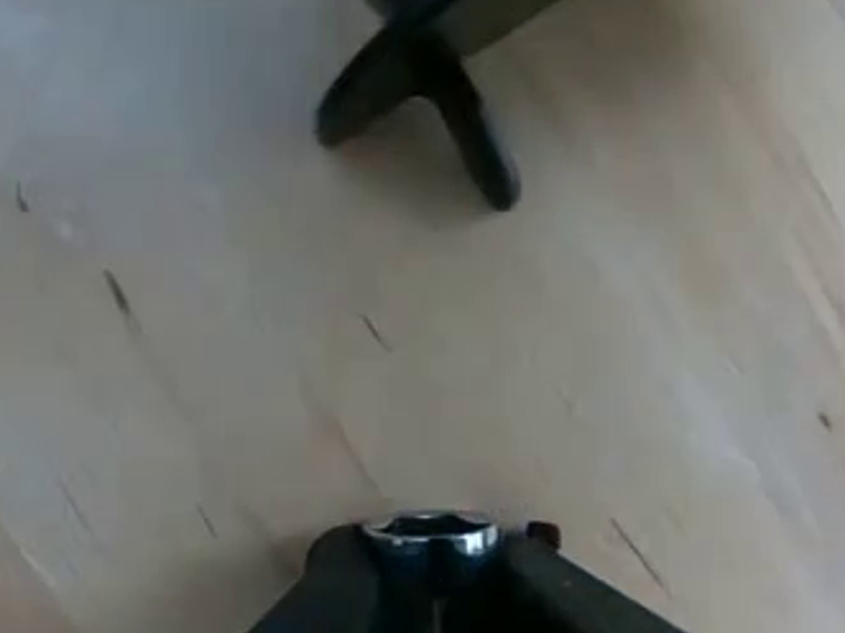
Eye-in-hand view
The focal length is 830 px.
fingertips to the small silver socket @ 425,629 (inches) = 0.8
